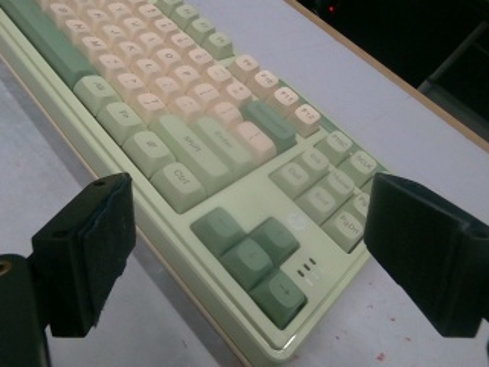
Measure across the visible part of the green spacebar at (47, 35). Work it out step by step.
True span ≈ 1.6 cm
Opposite edges: (34, 46), (55, 29)
Span in the image = √((55 - 34)² + (46 - 29)²) = 27 px
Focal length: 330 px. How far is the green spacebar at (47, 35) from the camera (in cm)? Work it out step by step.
Distance = focal length · true span / span in the image = 330 · 1.6 / 27 = 19.6 cm
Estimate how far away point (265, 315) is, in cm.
13.3
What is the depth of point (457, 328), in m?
0.071
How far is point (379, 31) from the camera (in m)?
1.628
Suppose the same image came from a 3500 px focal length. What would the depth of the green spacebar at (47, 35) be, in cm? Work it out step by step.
Distance = focal length · true span / span in the image = 3500 · 1.6 / 27 = 207.4 cm
